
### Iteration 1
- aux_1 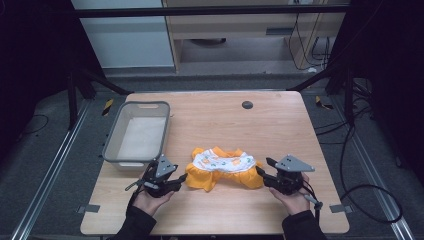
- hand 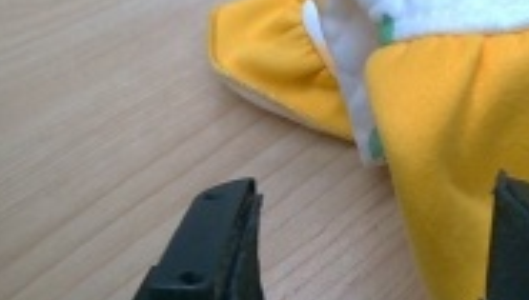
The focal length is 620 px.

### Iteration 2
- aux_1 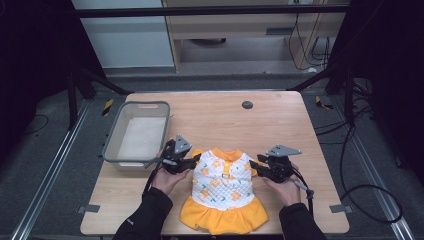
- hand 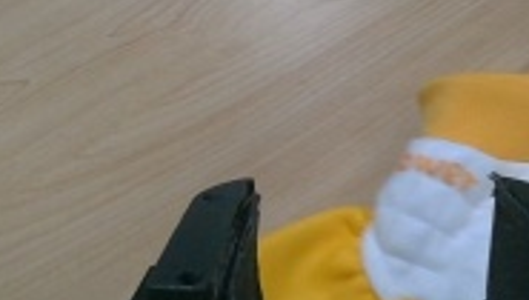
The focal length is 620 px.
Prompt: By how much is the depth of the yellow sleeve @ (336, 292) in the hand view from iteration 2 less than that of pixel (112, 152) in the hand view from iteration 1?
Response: 5.0 centimeters

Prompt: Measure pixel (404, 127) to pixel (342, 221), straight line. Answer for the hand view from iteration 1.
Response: 6.3 centimeters


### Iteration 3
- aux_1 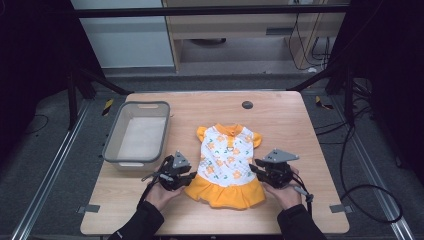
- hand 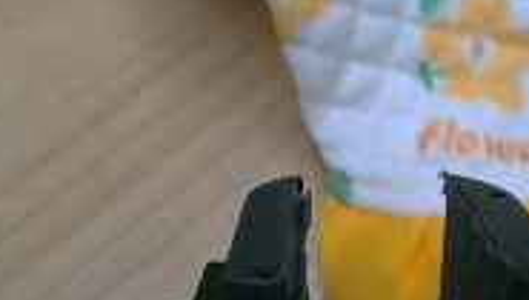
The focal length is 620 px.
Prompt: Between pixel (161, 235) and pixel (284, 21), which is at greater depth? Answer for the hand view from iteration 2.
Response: pixel (284, 21)

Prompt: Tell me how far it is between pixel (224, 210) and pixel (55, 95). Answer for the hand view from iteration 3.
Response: 5.9 centimeters

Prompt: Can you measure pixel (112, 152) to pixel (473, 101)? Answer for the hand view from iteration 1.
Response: 12.6 centimeters

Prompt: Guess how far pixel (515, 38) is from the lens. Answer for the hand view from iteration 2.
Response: 22.9 centimeters

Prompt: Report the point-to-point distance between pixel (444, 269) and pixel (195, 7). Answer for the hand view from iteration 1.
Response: 16.2 centimeters

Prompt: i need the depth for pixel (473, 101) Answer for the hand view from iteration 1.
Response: 12.4 centimeters

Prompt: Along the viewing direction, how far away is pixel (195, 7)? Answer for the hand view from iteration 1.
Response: 24.6 centimeters

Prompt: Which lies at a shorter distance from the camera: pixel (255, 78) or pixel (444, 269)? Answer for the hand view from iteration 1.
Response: pixel (444, 269)

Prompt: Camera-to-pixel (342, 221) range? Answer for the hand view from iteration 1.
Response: 18.1 centimeters

